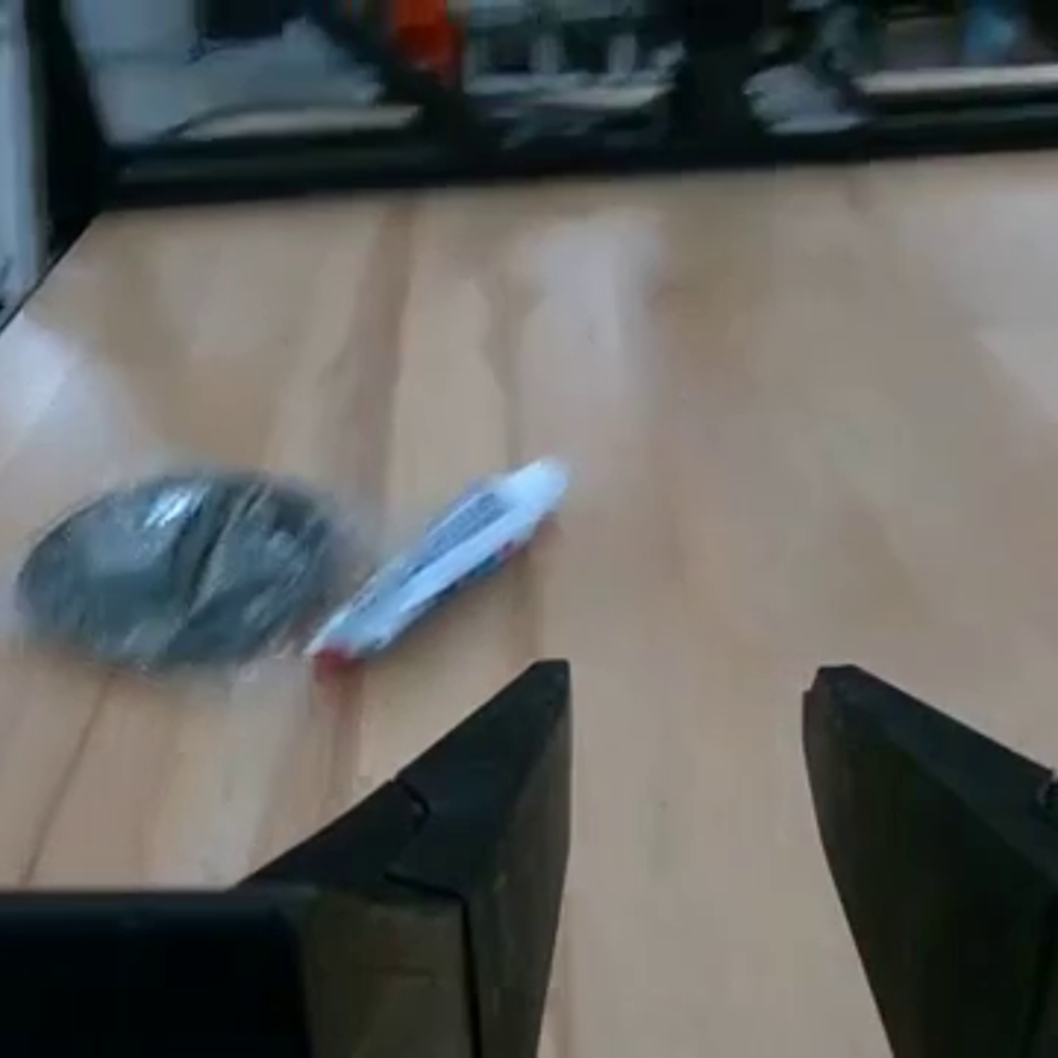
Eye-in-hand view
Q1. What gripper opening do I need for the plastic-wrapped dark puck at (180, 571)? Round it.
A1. 9 centimetres

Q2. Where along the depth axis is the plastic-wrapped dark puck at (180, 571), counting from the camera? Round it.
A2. 27 centimetres

